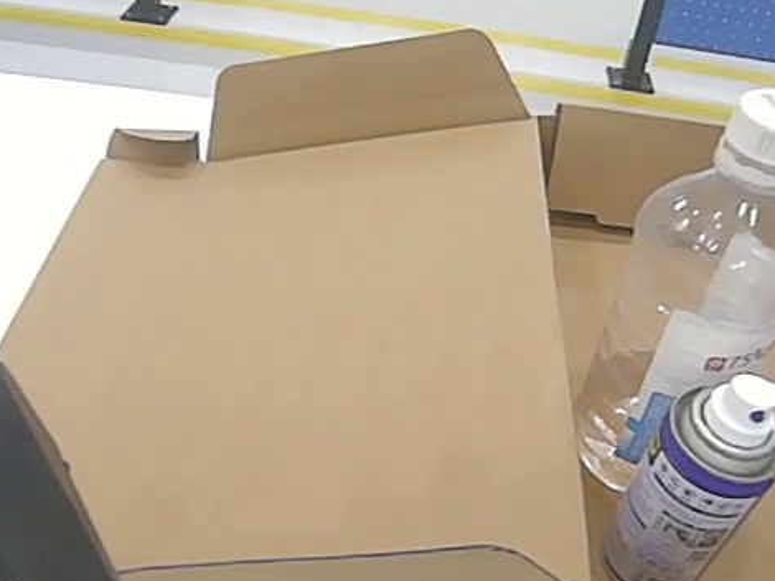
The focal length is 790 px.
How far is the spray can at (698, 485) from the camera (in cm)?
26.8
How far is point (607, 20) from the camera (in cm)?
228.3
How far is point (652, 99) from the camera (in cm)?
223.7
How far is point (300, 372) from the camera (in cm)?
35.1
